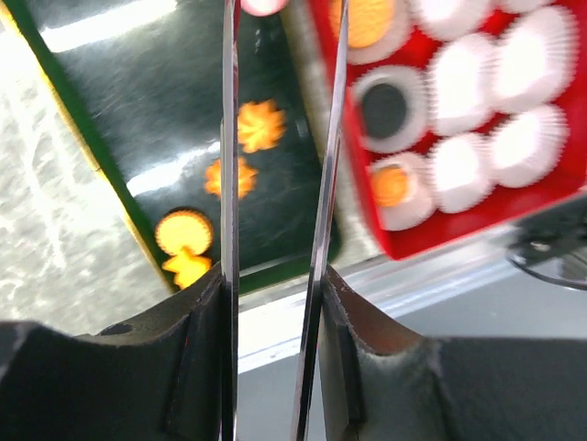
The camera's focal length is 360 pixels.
Out of the spot at pixel column 420, row 241 and the spot at pixel column 147, row 106, closest to the camera is the spot at pixel column 147, row 106.
The z-distance from the camera to the spot at pixel column 533, row 133 is 33.8 cm.
Looking through the camera, the spot at pixel column 73, row 242 is about 33.8 cm away.
The distance from the camera to the spot at pixel column 275, row 136 is 31.2 cm.
distance from the spot at pixel column 420, row 241 to the spot at pixel column 275, row 136 is roughly 16.7 cm
Between the spot at pixel column 570, row 255 and the spot at pixel column 165, row 350, the one that comes first in depth is the spot at pixel column 165, row 350.
The actual distance between the spot at pixel column 570, row 255 and the spot at pixel column 165, row 350 is close to 53.3 cm.
